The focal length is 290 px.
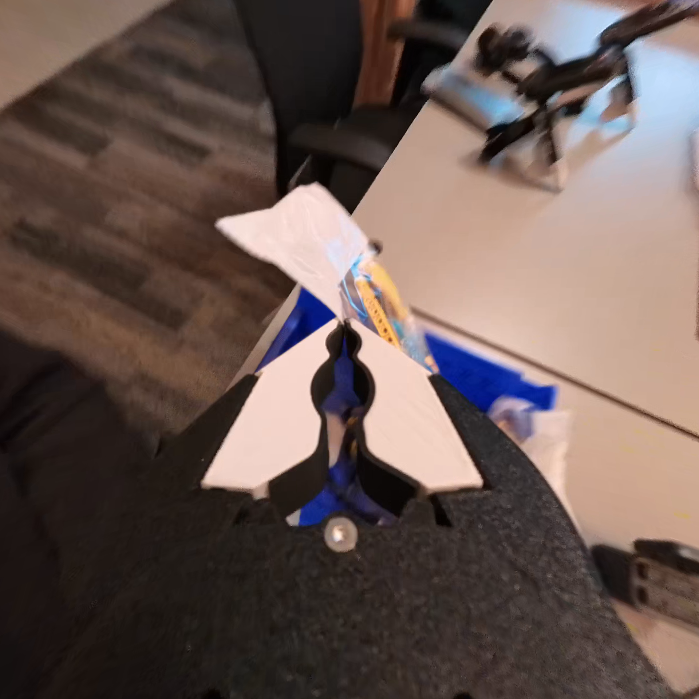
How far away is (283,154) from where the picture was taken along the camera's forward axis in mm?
765

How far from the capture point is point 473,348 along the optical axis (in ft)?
1.41

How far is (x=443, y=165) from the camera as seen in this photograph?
0.58 meters

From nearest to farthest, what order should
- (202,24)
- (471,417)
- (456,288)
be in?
(471,417) < (456,288) < (202,24)

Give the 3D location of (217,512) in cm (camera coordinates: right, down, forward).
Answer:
(-2.7, 3.3, 5.9)

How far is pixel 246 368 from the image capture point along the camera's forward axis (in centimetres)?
38.8

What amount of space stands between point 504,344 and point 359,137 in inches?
20.76

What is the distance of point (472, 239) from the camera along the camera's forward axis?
0.51 meters

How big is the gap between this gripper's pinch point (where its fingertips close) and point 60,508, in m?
0.35

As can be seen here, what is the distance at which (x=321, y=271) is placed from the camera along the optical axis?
0.485ft

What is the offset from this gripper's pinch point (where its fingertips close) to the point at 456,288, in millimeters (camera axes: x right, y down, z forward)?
(172, -84, 317)

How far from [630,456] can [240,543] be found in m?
0.50

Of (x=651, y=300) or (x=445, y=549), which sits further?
(x=651, y=300)

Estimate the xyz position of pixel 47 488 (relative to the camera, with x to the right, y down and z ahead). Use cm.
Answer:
(-30.1, 13.8, 29.2)

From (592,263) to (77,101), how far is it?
8.463 feet

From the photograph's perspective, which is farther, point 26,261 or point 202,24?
point 202,24

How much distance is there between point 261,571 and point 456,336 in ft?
1.41

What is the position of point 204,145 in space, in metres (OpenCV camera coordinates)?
(-0.771, -1.081, 1.554)

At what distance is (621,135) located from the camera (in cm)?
63.1

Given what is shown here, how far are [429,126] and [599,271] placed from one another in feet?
1.45

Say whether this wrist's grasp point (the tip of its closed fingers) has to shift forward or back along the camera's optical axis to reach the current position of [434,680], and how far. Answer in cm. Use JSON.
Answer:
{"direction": "back", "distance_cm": 11.5}

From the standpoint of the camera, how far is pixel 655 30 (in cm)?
52.1

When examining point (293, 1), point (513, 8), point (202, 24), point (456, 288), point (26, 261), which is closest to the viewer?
point (456, 288)

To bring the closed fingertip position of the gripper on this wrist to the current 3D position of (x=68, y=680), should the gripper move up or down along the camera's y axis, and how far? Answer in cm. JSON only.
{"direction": "down", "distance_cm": 5.8}

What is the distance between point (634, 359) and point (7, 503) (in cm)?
76.9

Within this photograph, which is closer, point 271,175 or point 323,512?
point 323,512

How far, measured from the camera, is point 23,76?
170.8 cm
